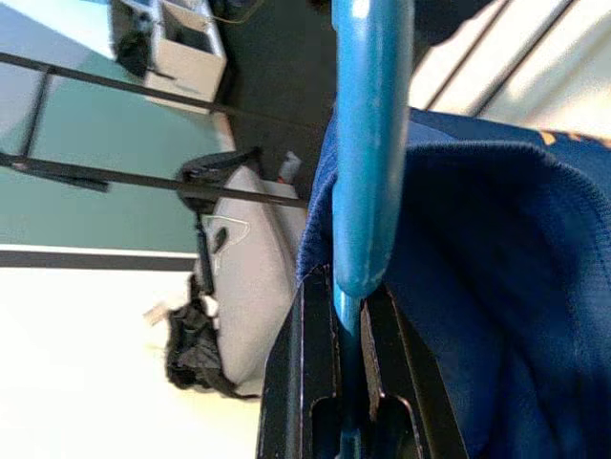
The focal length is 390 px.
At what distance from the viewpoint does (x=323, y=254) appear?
104 mm

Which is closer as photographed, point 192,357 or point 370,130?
point 370,130

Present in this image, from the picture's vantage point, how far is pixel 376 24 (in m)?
0.06

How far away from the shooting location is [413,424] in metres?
0.06

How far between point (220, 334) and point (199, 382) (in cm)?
17.1

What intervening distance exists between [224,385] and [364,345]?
1.17 metres

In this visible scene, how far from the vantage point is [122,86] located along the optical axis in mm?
846

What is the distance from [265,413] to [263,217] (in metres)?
1.01

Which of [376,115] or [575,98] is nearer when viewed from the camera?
[376,115]

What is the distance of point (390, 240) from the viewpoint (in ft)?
0.23

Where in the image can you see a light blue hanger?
[368,142]

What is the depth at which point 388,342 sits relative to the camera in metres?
0.07

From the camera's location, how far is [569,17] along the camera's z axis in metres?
0.77

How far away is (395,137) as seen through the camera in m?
0.06

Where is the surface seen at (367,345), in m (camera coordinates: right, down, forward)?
(0.012, 0.023, 0.075)

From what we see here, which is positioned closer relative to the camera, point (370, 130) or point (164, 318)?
point (370, 130)

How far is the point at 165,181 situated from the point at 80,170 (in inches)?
5.46

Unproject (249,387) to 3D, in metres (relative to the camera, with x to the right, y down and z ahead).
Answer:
(-0.172, 0.495, 1.176)
